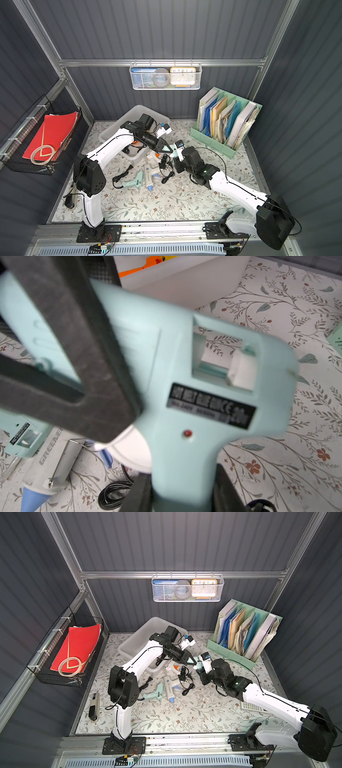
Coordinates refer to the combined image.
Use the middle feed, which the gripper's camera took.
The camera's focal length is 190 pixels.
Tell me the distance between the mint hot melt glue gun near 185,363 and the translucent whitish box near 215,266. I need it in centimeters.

28.4

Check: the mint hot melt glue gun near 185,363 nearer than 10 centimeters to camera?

Yep

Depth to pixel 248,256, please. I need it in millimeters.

291

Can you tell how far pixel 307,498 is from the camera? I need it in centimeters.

22.7

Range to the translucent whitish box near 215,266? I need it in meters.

0.280

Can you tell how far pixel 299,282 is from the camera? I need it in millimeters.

357

